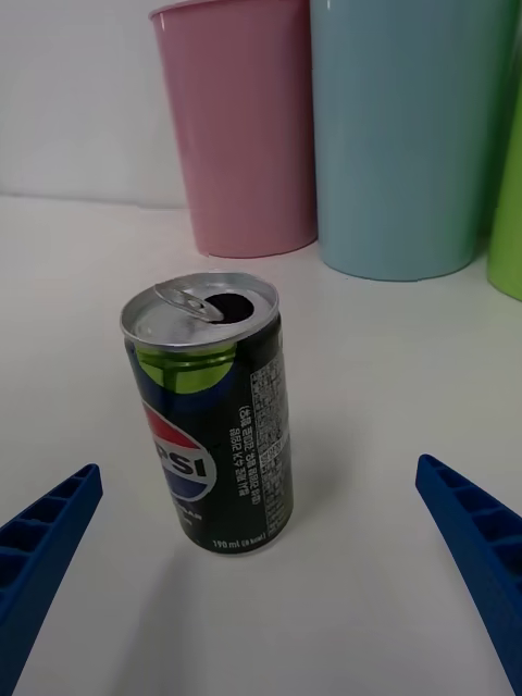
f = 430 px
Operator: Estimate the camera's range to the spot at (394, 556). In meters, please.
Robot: 0.170 meters
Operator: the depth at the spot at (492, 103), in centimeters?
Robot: 31.5 centimeters
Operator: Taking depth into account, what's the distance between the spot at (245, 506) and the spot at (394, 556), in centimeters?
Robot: 6.5 centimeters
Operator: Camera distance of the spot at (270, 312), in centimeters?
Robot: 13.6 centimeters
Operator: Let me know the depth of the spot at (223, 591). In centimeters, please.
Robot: 16.5 centimeters
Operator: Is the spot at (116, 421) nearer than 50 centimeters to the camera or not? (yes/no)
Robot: Yes
